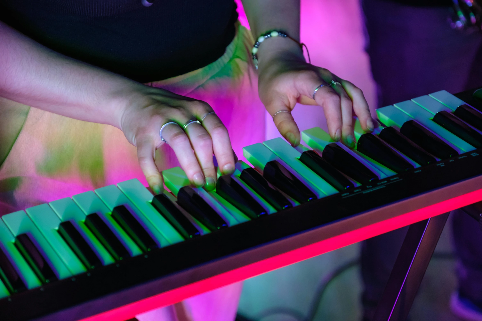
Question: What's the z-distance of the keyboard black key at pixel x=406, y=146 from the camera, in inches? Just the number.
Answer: 30.1

